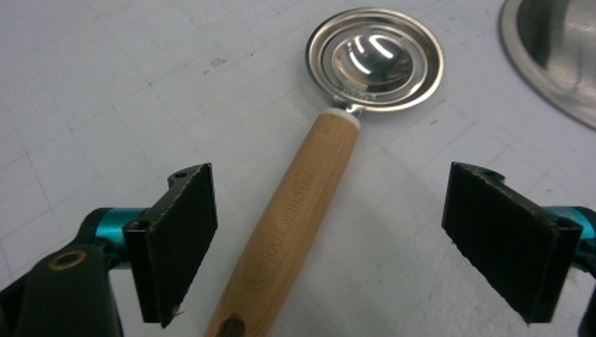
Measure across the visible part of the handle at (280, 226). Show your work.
Physical size ~ 2.2 cm
Edge pixels: (262, 217), (311, 242)
Size in pixels = sqrt((311 - 262)**2 + (242 - 217)**2) = 55 px
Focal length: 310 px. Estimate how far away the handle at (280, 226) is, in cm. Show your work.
Distance = focal length * physical size / size in pixels = 310 * 2.2 / 55 = 12.4 cm
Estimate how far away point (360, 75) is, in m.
0.163
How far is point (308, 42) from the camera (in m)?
0.169
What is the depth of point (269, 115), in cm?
16.4
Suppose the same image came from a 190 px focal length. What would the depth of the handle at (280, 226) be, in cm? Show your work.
Distance = focal length * physical size / size in pixels = 190 * 2.2 / 55 = 7.6 cm
